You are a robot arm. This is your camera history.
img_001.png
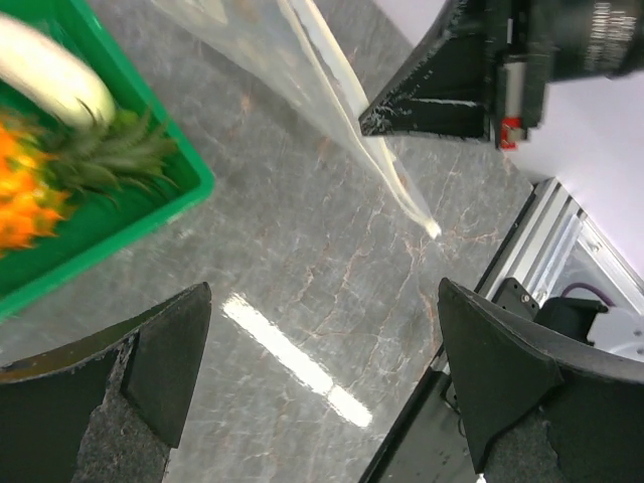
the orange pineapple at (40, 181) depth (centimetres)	27.4
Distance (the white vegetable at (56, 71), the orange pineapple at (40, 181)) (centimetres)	10.9
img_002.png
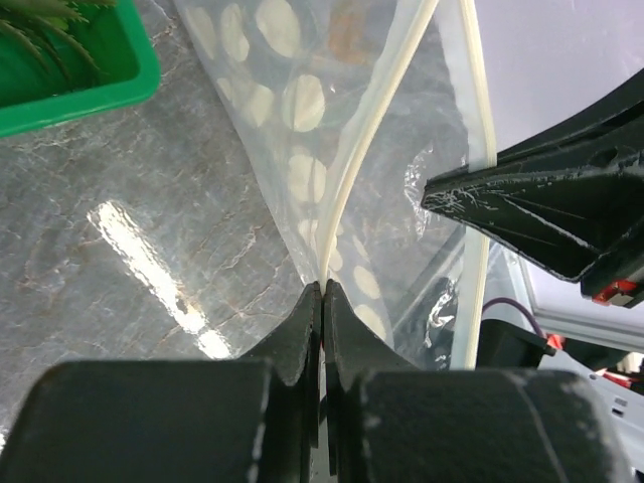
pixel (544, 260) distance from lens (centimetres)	18.4
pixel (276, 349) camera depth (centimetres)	8.6
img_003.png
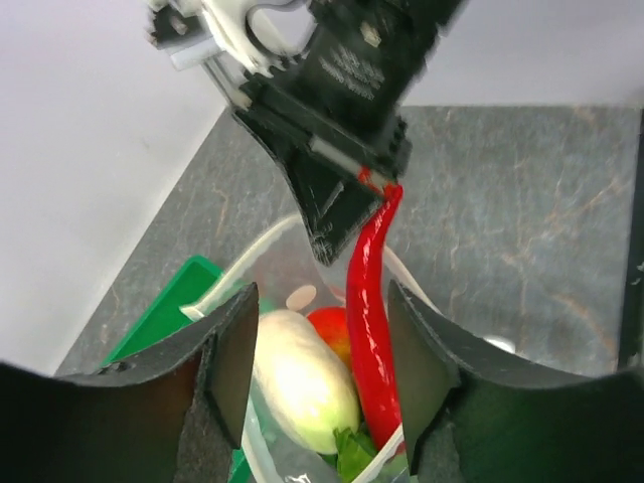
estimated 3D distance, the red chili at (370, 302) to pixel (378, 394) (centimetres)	5.3
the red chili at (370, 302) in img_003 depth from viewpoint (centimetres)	23.7
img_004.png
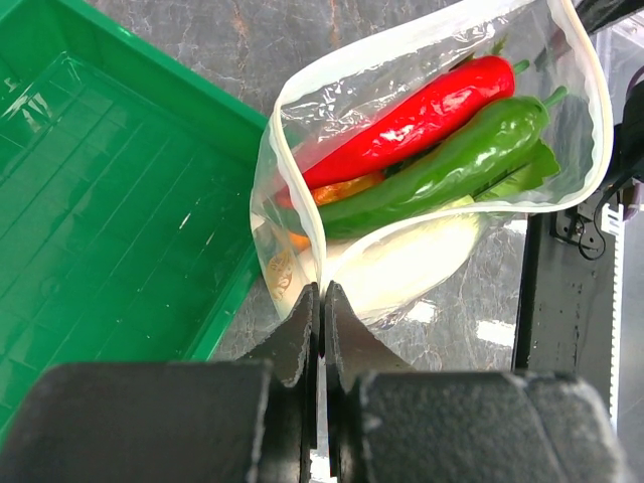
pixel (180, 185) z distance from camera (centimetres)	33.9
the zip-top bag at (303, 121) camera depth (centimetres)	17.5
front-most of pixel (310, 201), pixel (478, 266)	pixel (310, 201)
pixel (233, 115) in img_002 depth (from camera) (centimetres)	30.8
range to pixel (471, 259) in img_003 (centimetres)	46.3
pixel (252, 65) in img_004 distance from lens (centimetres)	38.6
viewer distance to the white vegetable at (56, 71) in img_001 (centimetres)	31.8
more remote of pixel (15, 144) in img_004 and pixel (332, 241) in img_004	pixel (15, 144) in img_004
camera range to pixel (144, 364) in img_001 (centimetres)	9.7
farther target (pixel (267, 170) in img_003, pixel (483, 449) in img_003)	pixel (267, 170) in img_003
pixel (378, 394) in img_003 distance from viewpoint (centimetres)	22.4
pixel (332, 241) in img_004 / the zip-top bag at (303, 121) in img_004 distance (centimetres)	6.2
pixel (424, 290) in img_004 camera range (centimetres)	21.2
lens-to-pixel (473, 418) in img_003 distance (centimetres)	6.2
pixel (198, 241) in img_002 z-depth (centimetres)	30.2
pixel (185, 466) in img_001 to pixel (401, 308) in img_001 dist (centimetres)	27.6
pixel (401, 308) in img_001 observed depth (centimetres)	47.3
